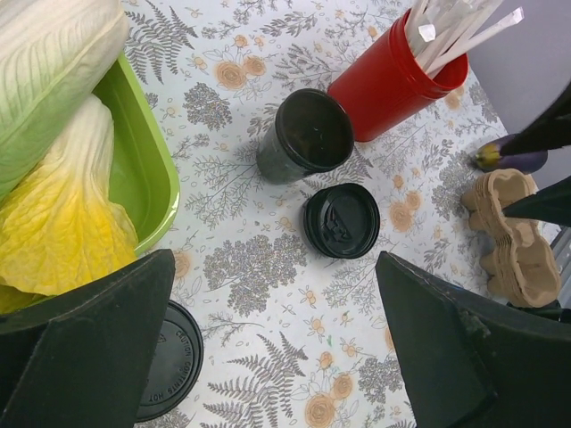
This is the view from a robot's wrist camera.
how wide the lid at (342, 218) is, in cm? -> 9.9
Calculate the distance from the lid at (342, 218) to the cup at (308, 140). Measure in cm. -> 10.5
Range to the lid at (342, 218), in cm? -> 43.5
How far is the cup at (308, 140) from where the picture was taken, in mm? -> 414
